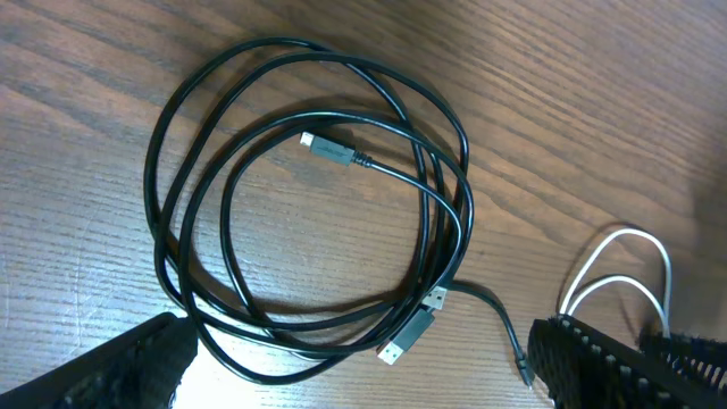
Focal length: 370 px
Check if the spot at x=509, y=125 is closer to camera than the spot at x=28, y=302.
(1) Yes (2) No
2
Check if the spot at x=510, y=142 is closer to camera than the spot at x=89, y=217.
(1) No (2) Yes
1
Check if the spot at x=526, y=145 is closer to camera than the spot at x=616, y=369.
(1) Yes (2) No
2
Need depth of the spot at x=585, y=330 from the camera.
(1) 0.170m (2) 0.118m (3) 0.082m (4) 0.057m
3
What's the length of the vector from the spot at x=526, y=145 to the spot at x=89, y=217?
(1) 0.441m (2) 0.238m (3) 0.818m (4) 1.518m
2
